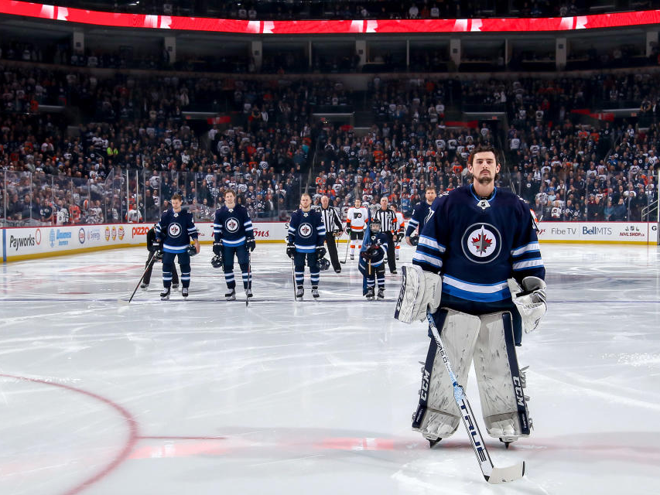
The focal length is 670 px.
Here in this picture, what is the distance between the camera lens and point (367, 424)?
12.2ft

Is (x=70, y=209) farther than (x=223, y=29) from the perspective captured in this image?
No

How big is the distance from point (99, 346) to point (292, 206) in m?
17.0

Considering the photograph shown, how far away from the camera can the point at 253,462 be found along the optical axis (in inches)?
125

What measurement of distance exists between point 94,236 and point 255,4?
17517 mm

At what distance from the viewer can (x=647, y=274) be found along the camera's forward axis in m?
12.4

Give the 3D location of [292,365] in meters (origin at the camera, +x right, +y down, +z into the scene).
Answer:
(-0.29, 0.91, 5.20)

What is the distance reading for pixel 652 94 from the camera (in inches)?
1149

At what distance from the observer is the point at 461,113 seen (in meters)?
30.9

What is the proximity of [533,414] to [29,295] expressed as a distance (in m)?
7.88

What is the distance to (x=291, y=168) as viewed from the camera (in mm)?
27522

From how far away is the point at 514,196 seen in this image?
338 centimetres

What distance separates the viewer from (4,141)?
24807 mm

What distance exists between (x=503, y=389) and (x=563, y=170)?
2343 cm

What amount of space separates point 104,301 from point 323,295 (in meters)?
3.01

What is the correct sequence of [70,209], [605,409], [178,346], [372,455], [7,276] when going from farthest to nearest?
1. [70,209]
2. [7,276]
3. [178,346]
4. [605,409]
5. [372,455]

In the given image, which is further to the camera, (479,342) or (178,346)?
(178,346)

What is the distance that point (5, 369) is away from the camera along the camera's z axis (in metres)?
5.09

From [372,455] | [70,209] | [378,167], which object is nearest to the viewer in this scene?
[372,455]

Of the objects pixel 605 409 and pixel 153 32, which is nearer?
pixel 605 409

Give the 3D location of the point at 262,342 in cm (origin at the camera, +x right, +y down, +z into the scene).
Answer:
(-61, 86, 615)

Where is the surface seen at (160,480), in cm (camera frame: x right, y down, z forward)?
(-74, 102, 295)

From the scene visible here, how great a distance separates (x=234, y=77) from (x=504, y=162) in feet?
44.4
